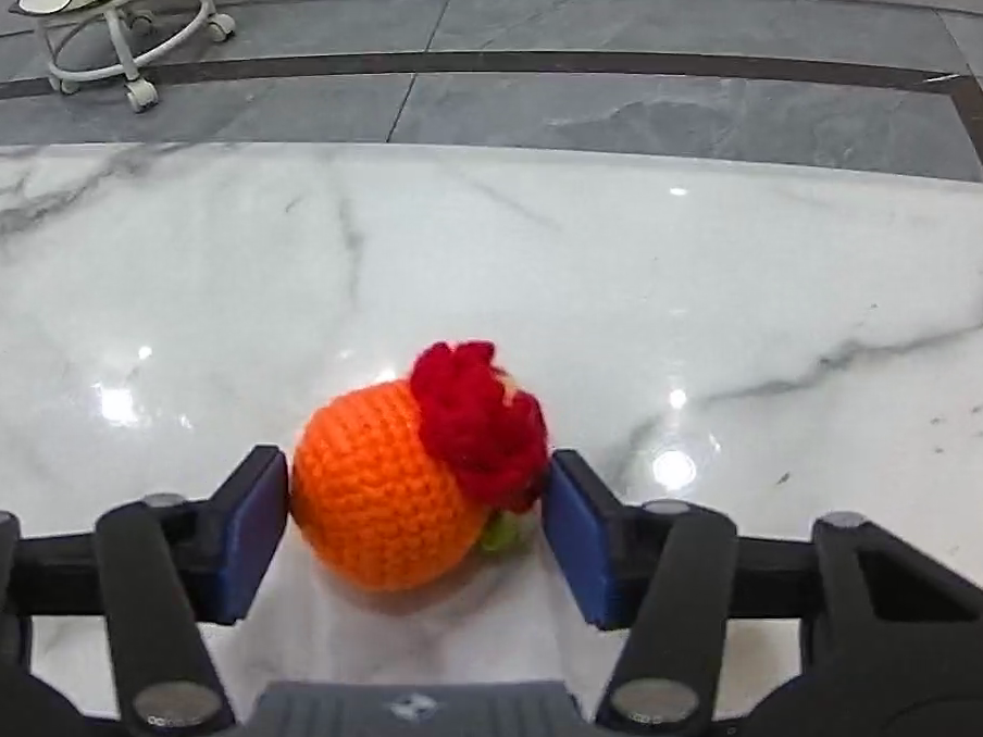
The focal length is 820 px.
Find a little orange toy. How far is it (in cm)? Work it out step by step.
Location: (406, 467)
Opposite edges: (370, 386), (471, 550)
Span in the image = √((471 − 370)² + (550 − 386)²) = 193 px
Physical span ≈ 3.2 cm
Depth = focal length × physical span ÷ span in the image = 820 × 3.2 ÷ 193 = 13.6 cm
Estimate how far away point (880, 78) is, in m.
0.919
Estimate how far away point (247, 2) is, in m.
1.324
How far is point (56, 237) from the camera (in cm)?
27.5
